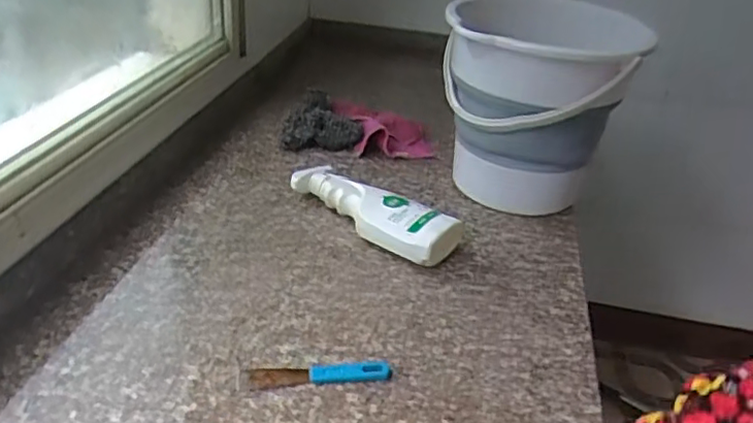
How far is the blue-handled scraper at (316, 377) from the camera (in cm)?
57.2
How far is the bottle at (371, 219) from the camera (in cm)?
78.2
